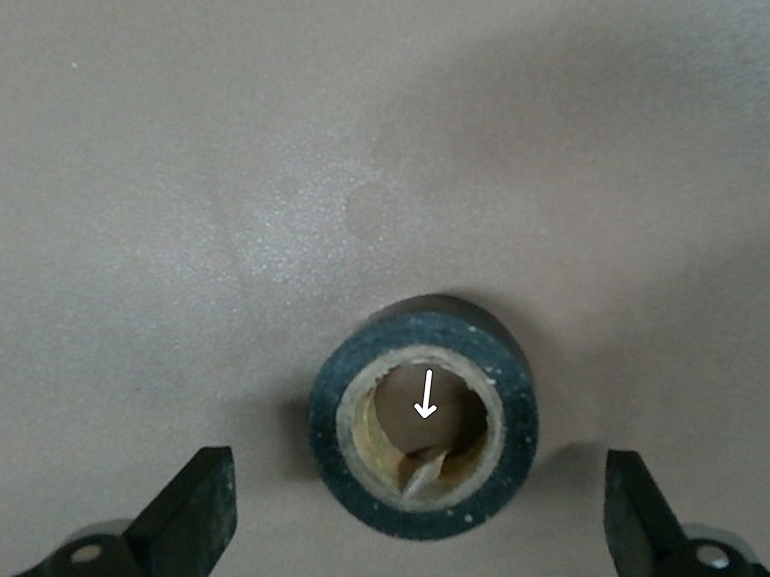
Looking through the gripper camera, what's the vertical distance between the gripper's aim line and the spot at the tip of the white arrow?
up 23 mm
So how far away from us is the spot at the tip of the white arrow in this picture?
155 mm
